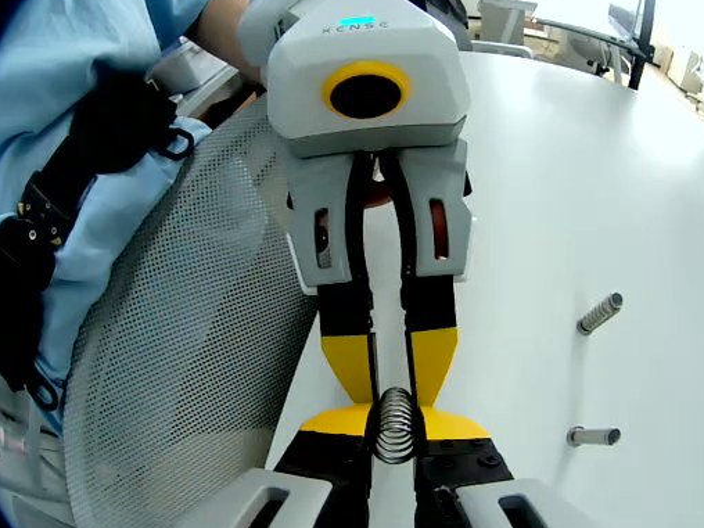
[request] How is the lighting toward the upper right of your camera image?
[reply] Very bright, with washed-out highlights
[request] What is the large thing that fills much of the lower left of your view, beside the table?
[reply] It is a curved panel of grey mesh that looks like the back of an office chair.
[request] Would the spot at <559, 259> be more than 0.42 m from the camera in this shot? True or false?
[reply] false
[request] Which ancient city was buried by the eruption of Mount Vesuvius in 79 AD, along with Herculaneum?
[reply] Pompeii
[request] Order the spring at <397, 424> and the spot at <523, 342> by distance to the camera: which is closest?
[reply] the spring at <397, 424>
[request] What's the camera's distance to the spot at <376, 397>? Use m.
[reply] approx. 0.123 m
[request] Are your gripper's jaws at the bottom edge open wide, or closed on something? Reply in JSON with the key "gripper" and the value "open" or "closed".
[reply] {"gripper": "closed"}
